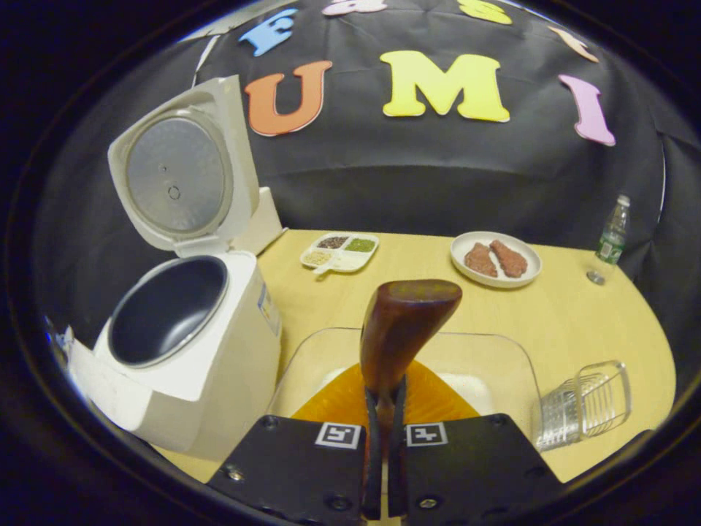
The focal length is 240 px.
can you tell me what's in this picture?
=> a gripper holds a wooden-handled tool over a clear container on a light wood table, with an open white rice cooker, some dishes of food, a bottle and a wire basket around it, and colorful letters on a black backdrop.
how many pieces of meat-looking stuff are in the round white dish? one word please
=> two
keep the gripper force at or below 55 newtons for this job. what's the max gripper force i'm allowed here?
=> the gripper force is capped at 55 newtons.
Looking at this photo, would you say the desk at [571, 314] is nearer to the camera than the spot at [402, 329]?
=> no
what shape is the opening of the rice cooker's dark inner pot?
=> round
